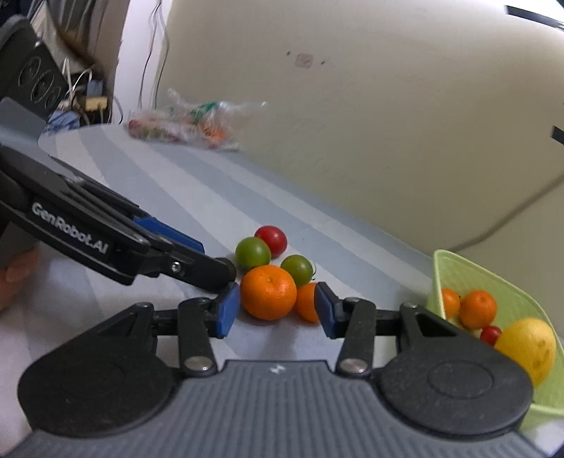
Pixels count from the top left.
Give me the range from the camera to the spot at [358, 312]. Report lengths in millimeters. roughly 86 millimeters
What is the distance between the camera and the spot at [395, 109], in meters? roughly 0.332 meters
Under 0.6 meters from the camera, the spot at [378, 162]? yes
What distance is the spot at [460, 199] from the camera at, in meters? roughly 0.305 meters
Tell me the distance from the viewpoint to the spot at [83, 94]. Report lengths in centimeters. roughly 59.9 centimeters
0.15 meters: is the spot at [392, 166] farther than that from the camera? yes
